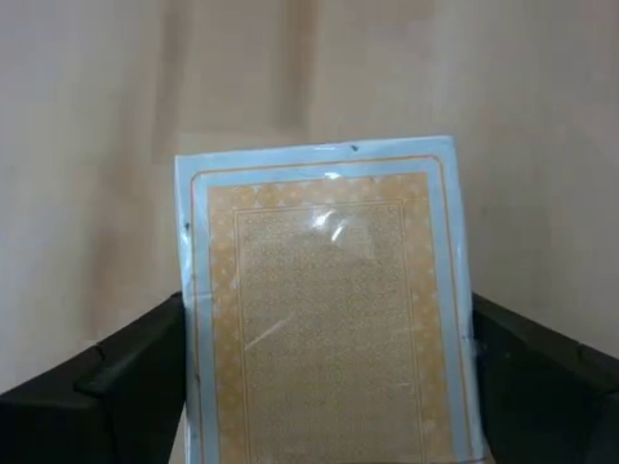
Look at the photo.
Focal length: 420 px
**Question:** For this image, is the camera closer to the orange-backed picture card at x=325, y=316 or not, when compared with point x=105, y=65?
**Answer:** yes

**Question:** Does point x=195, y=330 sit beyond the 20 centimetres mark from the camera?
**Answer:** no

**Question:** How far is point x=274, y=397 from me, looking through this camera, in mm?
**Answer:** 91 millimetres.

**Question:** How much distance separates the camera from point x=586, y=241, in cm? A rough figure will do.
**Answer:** Close to 11 centimetres.

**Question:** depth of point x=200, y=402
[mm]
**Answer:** The depth is 89 millimetres.

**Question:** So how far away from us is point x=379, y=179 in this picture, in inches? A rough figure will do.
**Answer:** The camera is 4 inches from point x=379, y=179.

